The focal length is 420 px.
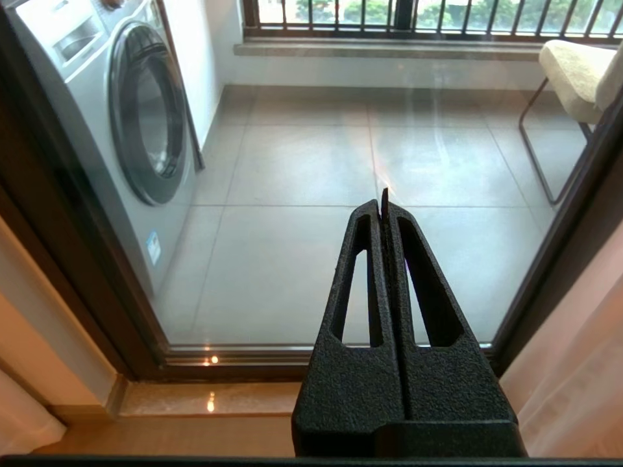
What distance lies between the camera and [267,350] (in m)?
1.06

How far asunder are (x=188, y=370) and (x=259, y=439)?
9.77 inches

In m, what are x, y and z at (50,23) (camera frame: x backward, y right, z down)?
(-0.551, -0.324, -0.261)

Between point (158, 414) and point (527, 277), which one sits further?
point (158, 414)

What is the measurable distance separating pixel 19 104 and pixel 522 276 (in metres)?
0.86

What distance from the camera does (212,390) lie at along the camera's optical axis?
3.686 ft

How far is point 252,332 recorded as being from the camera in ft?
3.39

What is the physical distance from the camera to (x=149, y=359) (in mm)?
1010

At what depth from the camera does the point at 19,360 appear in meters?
0.85

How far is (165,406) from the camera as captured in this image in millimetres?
1102

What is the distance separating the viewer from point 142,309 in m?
0.89

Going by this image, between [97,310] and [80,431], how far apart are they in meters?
0.43

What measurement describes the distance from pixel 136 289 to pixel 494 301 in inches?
29.21

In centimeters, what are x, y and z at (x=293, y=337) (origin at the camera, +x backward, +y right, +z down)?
(-102.9, -4.2, 25.4)

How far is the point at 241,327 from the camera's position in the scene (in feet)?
3.37
